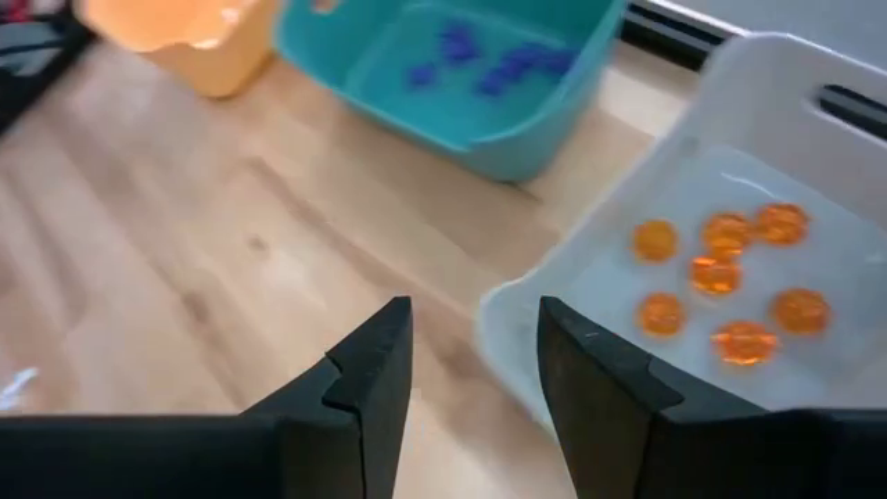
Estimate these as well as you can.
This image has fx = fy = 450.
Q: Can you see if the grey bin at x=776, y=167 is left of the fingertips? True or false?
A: False
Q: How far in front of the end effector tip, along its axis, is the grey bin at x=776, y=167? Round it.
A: About 0.14 meters
